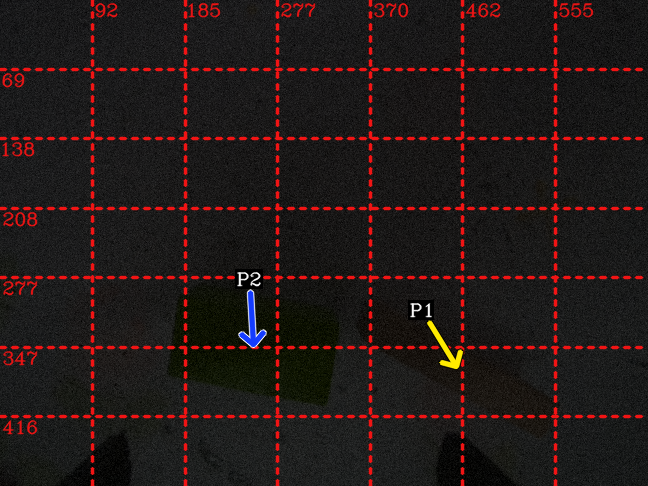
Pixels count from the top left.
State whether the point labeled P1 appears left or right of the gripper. right
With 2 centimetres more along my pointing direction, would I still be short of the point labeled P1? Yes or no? yes
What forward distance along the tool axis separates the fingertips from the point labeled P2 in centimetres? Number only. 4.3
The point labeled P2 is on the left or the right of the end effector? left
